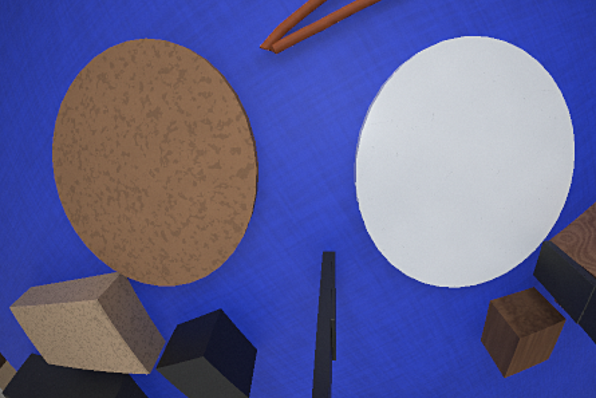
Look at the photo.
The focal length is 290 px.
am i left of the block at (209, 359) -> no
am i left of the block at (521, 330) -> yes
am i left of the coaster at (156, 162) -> no
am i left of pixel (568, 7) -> yes
